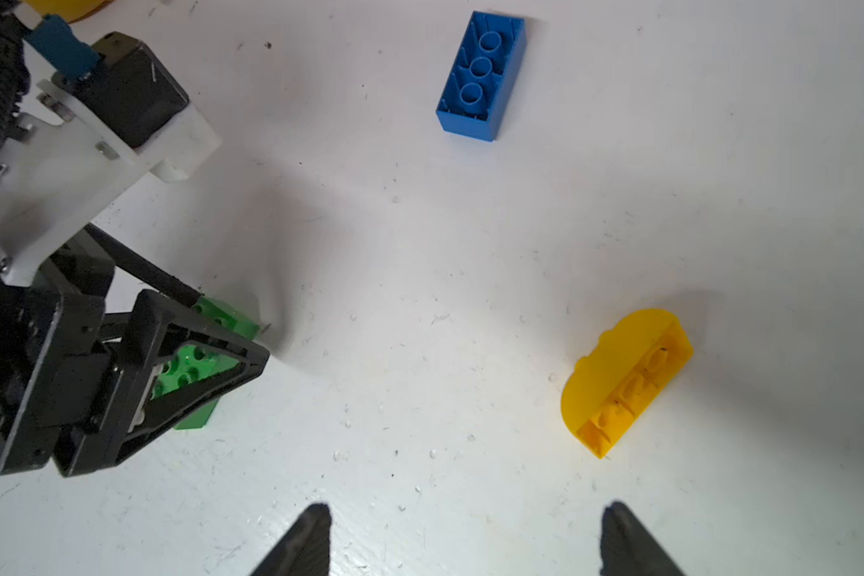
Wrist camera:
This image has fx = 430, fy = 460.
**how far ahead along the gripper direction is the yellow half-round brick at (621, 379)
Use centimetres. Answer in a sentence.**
The along-axis distance from the fingertips to the yellow half-round brick at (621, 379) works out to 8 cm.

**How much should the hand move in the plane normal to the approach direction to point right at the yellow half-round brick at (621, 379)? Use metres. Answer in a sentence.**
To line the gripper up with the yellow half-round brick at (621, 379) in its own frame, it should move 0.06 m right and 0.03 m down.

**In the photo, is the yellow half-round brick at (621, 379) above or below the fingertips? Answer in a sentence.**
In the photo, the yellow half-round brick at (621, 379) is above the fingertips.

